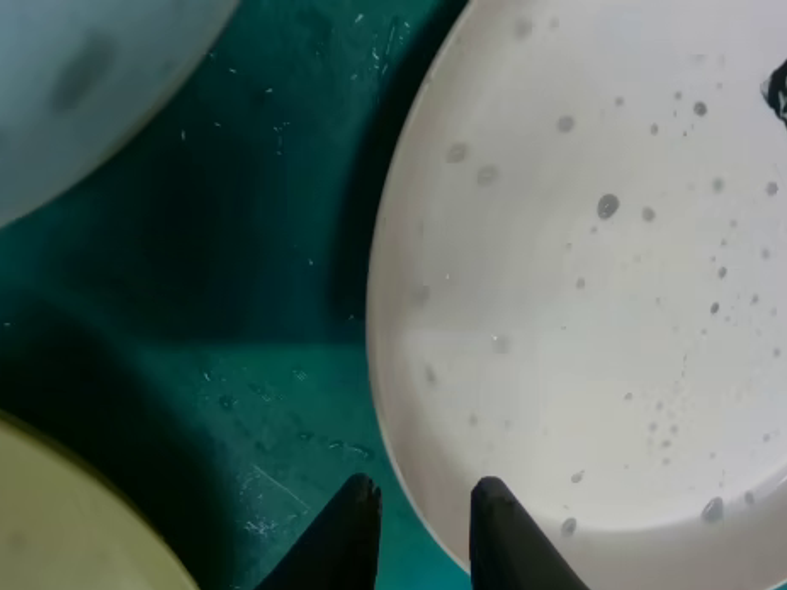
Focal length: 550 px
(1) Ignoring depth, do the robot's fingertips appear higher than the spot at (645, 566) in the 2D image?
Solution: yes
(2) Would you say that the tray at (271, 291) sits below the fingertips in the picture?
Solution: no
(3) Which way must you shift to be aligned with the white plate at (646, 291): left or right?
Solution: right
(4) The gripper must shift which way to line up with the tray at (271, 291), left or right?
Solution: left
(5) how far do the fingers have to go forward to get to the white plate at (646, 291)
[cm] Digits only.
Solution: 5.6
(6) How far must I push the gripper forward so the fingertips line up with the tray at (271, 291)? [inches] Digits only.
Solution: 1.4
